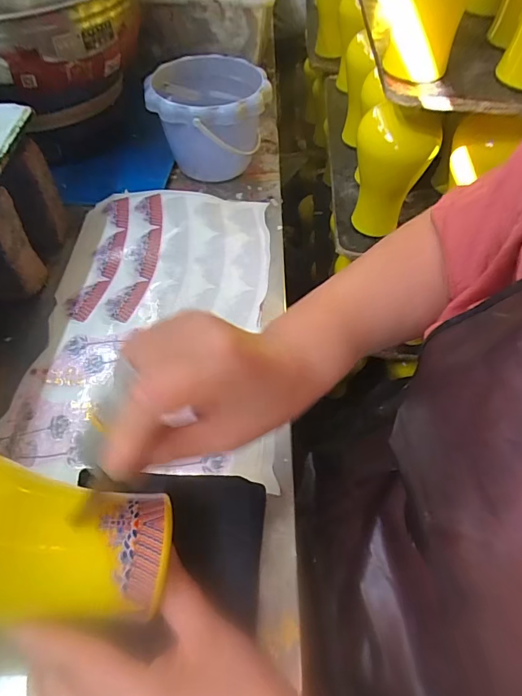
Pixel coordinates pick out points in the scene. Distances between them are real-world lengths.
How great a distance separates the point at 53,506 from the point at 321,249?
3.183 ft

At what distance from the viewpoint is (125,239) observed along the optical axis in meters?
0.537

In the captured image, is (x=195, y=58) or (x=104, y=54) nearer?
(x=104, y=54)

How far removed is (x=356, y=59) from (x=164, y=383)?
0.723m

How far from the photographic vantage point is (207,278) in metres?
0.501

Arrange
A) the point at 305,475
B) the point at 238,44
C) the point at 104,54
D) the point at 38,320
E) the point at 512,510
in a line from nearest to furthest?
the point at 512,510, the point at 305,475, the point at 38,320, the point at 104,54, the point at 238,44

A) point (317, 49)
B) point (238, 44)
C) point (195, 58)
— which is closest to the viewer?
point (195, 58)

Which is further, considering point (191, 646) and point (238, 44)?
point (238, 44)

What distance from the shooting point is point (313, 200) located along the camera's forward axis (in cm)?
124.0

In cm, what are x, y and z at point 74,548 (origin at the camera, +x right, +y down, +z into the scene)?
(-9.7, 10.4, 22.6)

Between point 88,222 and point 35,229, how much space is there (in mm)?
91

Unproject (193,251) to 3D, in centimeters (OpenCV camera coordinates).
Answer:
(-8.2, -11.7, 52.3)

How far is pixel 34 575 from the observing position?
21.4cm

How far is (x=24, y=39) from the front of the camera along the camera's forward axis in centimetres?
47.8

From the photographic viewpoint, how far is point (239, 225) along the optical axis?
1.825 feet

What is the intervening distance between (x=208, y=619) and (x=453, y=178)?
24.16 inches

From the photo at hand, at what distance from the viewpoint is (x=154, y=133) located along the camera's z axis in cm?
68.0

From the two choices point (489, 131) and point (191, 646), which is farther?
point (489, 131)

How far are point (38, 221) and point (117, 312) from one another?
0.134 m

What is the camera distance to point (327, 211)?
111.5 cm

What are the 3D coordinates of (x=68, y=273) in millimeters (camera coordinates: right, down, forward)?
(-223, -86, 500)

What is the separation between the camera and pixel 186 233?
0.537 metres
